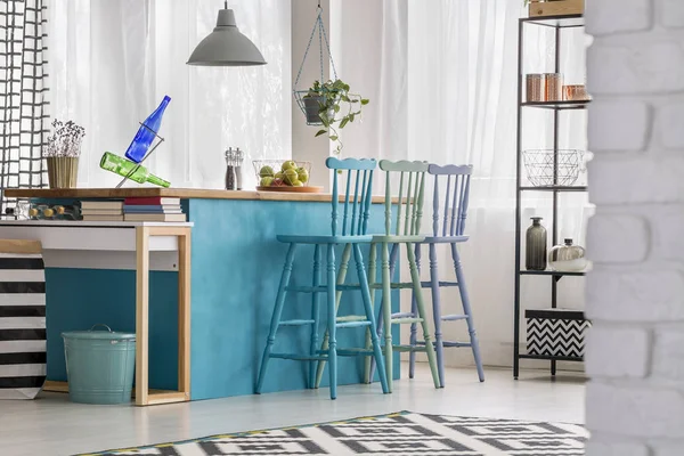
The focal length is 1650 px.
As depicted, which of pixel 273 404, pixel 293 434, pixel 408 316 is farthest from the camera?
pixel 408 316

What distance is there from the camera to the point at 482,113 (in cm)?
877

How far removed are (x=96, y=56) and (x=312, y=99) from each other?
138 cm

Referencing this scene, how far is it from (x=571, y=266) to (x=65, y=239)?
8.43 feet

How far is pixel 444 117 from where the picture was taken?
29.5ft

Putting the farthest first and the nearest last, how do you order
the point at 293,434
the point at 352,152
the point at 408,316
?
the point at 352,152
the point at 408,316
the point at 293,434

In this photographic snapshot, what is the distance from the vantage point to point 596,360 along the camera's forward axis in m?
1.95

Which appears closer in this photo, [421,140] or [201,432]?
[201,432]

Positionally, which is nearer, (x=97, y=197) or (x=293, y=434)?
(x=293, y=434)

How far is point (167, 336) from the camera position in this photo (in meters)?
6.61

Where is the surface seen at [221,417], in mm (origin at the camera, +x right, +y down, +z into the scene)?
(-432, 682, 5925)

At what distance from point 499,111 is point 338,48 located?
4.21 ft

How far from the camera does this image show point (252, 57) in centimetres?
802

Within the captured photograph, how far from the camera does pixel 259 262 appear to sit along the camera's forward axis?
6.95m

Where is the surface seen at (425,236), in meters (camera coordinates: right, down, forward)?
(0.38, 0.04, 7.41)

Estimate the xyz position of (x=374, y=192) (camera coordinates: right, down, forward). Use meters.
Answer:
(0.18, -0.20, 9.33)

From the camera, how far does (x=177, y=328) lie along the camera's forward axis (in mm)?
6561

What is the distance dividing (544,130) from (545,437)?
3344 mm

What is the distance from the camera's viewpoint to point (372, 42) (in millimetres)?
9437

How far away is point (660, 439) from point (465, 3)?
281 inches

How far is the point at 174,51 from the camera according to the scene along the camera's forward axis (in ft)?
30.3

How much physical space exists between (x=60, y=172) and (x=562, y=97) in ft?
8.04

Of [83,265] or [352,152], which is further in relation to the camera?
[352,152]
